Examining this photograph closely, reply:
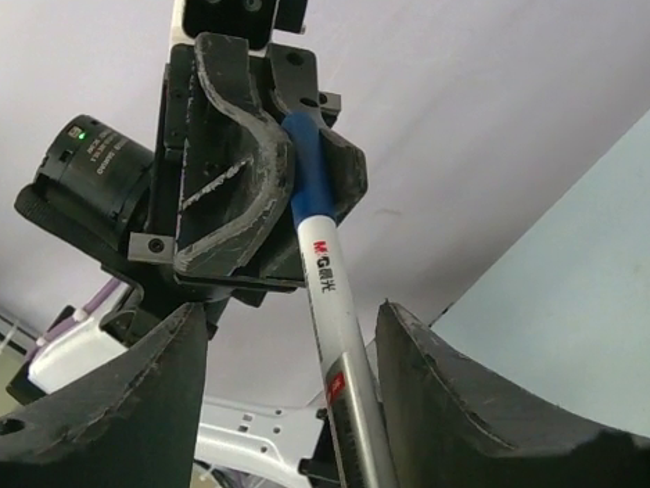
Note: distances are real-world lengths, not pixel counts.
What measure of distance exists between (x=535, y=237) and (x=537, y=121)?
153 mm

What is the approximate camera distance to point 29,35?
62.8cm

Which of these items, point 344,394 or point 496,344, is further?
point 496,344

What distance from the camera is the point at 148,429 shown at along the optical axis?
89 mm

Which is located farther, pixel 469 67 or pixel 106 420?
pixel 469 67

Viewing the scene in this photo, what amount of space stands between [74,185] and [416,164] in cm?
51.5

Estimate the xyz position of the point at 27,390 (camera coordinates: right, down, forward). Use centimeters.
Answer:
(-25.0, 12.3, 48.4)

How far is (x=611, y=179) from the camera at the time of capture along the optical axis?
67.1 cm

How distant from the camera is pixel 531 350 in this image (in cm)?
59.2

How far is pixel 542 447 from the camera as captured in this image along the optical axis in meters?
0.064

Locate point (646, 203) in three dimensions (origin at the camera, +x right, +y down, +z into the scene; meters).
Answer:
(0.319, -0.041, 0.607)

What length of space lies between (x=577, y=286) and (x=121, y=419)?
0.592 meters

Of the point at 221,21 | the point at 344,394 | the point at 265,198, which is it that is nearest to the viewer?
the point at 344,394

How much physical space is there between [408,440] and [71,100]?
658 mm

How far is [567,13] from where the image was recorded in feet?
2.338

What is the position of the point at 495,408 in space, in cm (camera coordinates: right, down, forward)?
(2.3, 2.3, 8.3)

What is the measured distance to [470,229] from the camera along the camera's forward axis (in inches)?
30.87

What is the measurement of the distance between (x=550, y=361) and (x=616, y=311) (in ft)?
0.239

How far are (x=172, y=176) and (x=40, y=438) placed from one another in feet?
0.598

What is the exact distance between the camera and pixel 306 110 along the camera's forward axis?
0.741 feet

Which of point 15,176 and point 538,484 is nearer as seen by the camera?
point 538,484

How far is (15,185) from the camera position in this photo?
0.678 metres

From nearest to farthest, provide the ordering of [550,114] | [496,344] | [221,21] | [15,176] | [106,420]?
[106,420] → [221,21] → [496,344] → [15,176] → [550,114]
